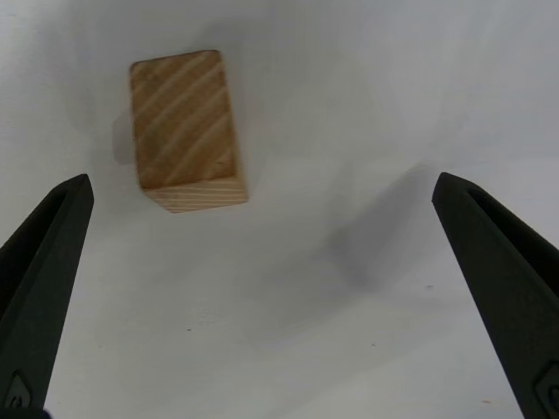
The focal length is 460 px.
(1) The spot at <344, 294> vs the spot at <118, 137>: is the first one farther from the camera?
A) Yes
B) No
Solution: A
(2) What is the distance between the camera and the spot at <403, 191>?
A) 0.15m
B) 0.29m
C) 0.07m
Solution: A
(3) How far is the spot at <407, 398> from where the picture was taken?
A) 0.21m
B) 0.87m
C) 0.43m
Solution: A
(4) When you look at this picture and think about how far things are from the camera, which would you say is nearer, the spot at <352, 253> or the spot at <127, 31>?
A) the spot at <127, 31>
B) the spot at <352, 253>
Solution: A
